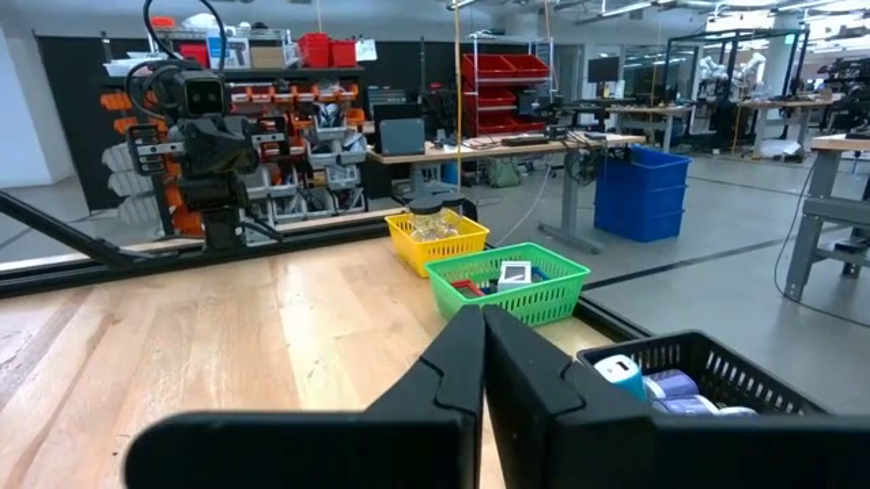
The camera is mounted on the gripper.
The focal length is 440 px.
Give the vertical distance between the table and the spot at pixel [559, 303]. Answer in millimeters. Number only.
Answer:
24
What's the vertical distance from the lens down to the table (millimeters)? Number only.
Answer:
245
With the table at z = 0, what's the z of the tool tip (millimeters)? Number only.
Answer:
189
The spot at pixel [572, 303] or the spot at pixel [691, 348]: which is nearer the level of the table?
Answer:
spot at pixel [572, 303]
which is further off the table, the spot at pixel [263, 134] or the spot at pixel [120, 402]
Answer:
spot at pixel [263, 134]
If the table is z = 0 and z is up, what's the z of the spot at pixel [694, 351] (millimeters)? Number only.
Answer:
42
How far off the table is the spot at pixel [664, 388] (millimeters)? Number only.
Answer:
37
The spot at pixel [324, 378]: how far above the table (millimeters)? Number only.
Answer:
0
